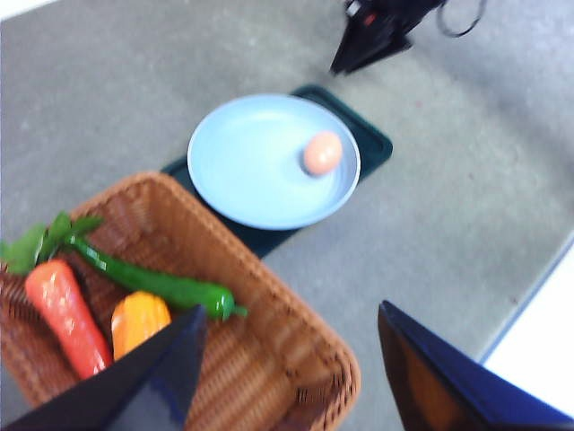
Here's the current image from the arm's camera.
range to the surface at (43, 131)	52 cm.
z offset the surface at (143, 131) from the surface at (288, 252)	8 cm.
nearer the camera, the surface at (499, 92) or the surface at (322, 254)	The surface at (322, 254).
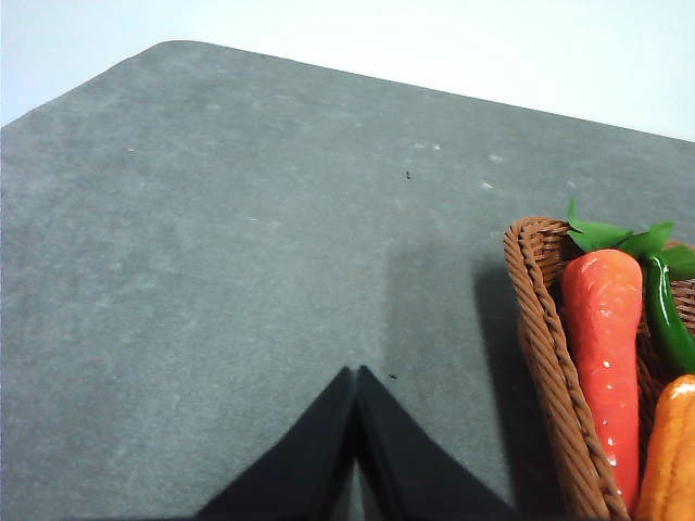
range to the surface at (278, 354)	27 cm.
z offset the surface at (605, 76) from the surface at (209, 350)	42 cm.
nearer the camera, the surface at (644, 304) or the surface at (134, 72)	The surface at (644, 304).
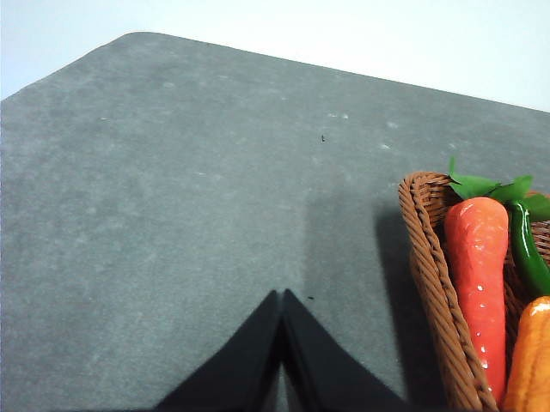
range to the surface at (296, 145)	45 cm.
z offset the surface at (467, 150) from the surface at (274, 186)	14 cm.
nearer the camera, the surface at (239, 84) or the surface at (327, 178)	The surface at (327, 178).
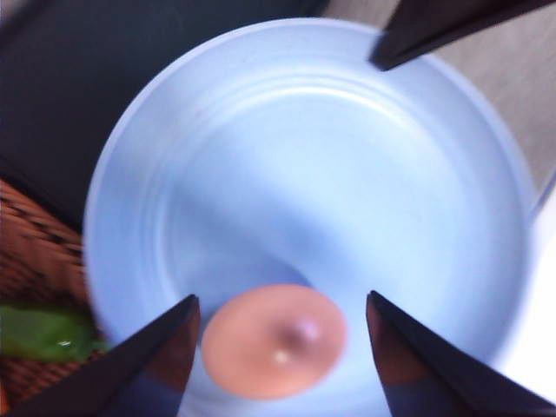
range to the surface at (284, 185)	21 cm.
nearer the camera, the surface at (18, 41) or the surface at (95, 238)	The surface at (95, 238).
